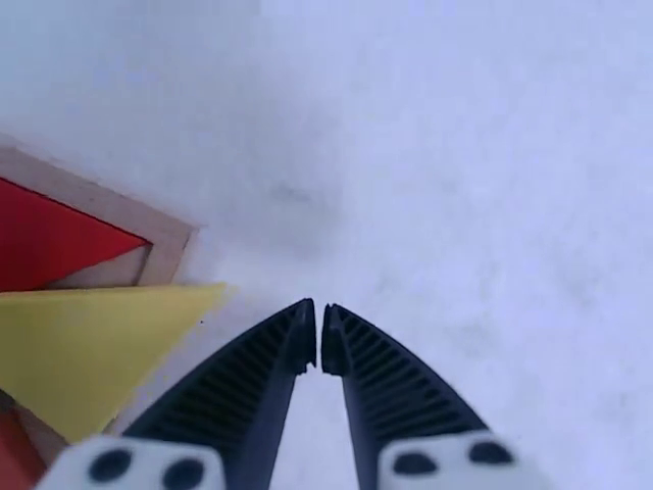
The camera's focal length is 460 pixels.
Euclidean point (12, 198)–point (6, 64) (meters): 0.04
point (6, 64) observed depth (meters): 0.14
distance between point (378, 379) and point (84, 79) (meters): 0.12
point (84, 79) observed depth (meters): 0.14
